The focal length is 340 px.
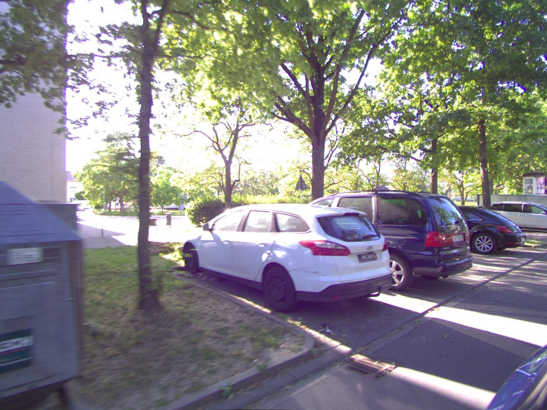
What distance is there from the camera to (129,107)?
4.29 m

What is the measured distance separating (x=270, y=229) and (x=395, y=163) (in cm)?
3216

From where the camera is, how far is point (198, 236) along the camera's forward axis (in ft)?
21.7

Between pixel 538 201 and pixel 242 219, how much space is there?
22240mm

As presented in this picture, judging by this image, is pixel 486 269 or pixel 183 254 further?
pixel 486 269

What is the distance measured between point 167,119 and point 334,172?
24963mm

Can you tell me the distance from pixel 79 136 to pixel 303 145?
65.1 ft

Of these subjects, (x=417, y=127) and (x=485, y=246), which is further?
(x=417, y=127)

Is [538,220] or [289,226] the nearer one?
[289,226]

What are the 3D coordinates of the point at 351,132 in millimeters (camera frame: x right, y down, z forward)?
(4404, -3976, 19539)

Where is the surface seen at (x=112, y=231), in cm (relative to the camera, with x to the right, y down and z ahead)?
(-792, 126, 1631)

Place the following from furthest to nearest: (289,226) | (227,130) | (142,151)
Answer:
(227,130) > (289,226) > (142,151)

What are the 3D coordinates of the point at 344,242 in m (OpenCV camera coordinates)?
(0.91, 0.46, 4.45)

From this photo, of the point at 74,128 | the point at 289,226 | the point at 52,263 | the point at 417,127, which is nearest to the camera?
the point at 289,226

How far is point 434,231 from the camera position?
5.89 meters

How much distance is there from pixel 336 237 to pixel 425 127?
42.6 feet

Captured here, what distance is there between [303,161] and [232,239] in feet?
64.3

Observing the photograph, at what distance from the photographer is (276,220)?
202 inches

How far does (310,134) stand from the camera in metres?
13.9

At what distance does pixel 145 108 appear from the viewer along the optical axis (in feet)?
13.6

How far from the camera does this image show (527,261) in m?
9.34

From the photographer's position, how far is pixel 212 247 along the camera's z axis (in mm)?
6157

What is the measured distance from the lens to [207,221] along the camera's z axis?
6302mm
